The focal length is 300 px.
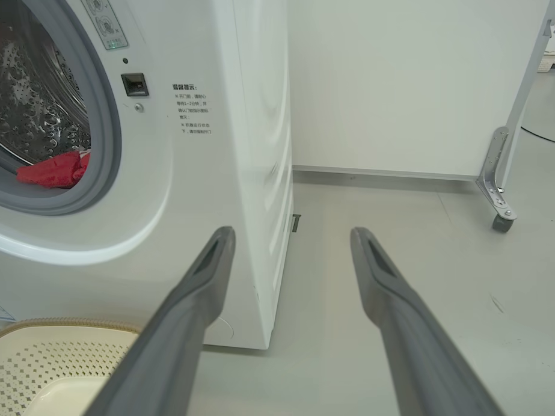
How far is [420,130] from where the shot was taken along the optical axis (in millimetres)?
790

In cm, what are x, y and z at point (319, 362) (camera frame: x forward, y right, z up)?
(49.3, 7.1, -26.1)

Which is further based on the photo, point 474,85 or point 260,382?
point 474,85

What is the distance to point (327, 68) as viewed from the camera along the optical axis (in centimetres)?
73.6

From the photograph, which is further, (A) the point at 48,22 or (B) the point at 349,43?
(B) the point at 349,43

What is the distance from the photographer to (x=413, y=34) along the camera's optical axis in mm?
662

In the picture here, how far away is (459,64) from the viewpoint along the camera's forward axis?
0.681 metres

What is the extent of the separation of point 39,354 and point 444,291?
2.415 feet

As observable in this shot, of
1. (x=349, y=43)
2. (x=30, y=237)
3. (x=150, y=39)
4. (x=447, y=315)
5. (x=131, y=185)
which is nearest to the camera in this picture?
(x=150, y=39)

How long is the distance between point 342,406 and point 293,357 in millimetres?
106

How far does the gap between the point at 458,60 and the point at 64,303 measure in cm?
94.8

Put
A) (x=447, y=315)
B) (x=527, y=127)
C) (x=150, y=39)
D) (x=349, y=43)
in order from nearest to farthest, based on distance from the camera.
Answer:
(x=150, y=39) < (x=447, y=315) < (x=349, y=43) < (x=527, y=127)

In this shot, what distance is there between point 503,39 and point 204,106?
745mm

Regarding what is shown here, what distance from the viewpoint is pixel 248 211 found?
0.331 m

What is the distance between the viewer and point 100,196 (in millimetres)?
358

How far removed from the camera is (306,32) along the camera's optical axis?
0.694 m

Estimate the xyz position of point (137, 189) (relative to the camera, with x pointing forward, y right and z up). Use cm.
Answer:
(34.0, -16.2, 2.1)

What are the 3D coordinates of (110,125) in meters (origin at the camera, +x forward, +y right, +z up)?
(0.295, -0.167, 0.083)

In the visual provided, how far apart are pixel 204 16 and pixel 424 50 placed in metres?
0.651

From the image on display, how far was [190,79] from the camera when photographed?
0.800 ft

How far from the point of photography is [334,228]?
0.776 m

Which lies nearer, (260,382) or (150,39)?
(150,39)

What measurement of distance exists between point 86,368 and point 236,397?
25.0 centimetres
